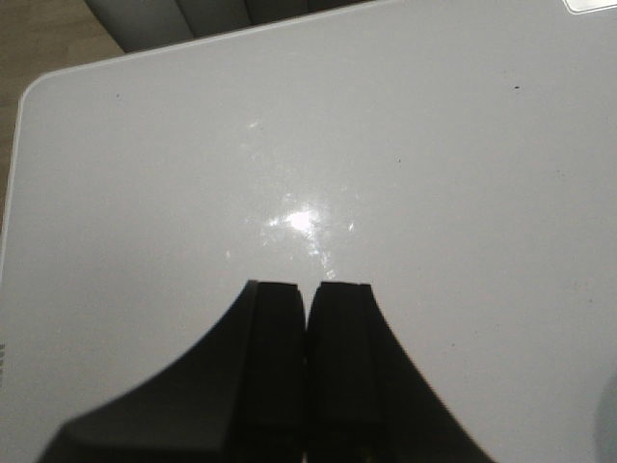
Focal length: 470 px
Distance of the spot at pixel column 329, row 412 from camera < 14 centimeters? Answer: Yes.
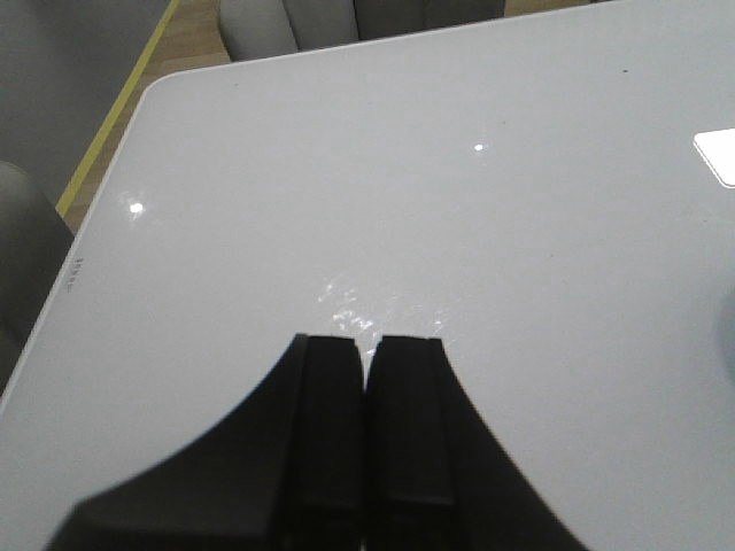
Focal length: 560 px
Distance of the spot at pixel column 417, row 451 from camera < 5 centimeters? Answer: No.
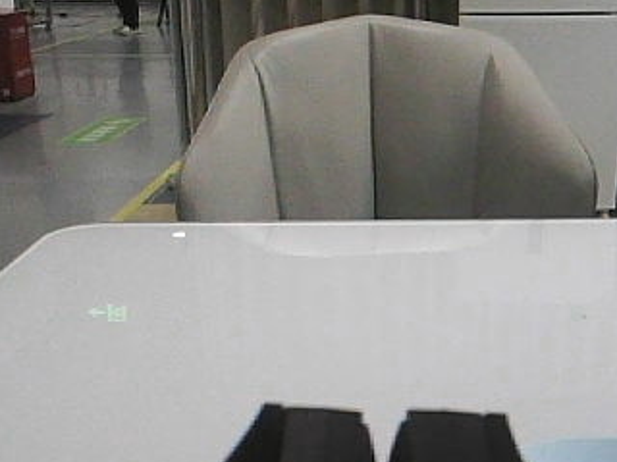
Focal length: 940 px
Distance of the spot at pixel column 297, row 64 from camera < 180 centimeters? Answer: Yes.
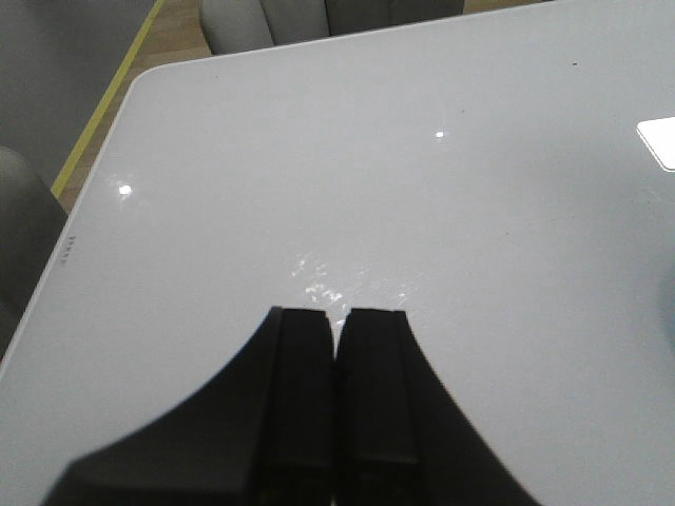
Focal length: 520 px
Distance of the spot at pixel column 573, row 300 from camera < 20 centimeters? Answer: No.
